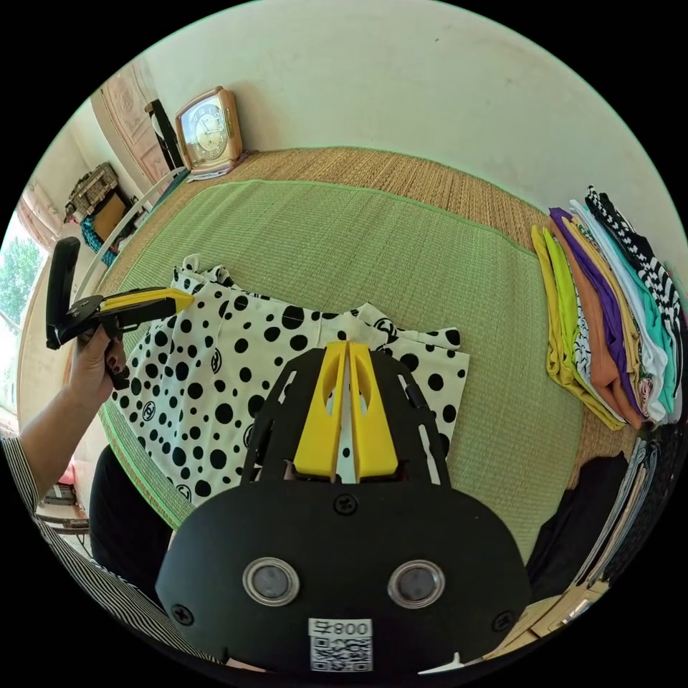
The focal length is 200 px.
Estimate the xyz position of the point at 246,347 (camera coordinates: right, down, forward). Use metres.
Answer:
(-0.125, -0.002, 0.233)

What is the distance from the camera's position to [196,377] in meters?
0.224

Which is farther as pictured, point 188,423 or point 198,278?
point 198,278

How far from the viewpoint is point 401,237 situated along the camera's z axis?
0.294 metres

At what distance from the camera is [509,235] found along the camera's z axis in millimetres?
294

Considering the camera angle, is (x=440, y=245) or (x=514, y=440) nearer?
(x=514, y=440)

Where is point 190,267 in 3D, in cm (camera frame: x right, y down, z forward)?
(-28.7, -14.9, 28.4)

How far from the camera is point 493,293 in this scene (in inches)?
9.79

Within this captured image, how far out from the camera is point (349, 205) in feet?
1.071

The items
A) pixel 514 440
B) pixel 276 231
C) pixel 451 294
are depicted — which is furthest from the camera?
pixel 276 231

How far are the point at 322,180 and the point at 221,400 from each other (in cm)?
49.0

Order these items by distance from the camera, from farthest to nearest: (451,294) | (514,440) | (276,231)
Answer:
(276,231), (451,294), (514,440)

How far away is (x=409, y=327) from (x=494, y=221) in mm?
333

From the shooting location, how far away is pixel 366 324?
9.17 inches

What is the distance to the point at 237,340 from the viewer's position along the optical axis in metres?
0.236

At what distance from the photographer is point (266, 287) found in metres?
0.287

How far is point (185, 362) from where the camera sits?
0.760 ft

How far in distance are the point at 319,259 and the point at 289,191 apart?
0.794 feet

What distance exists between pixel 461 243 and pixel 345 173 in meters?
0.319

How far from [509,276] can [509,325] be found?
0.314 feet

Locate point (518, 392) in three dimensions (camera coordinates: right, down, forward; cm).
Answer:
(22.7, 5.7, 20.5)

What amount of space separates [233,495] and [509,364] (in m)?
0.305
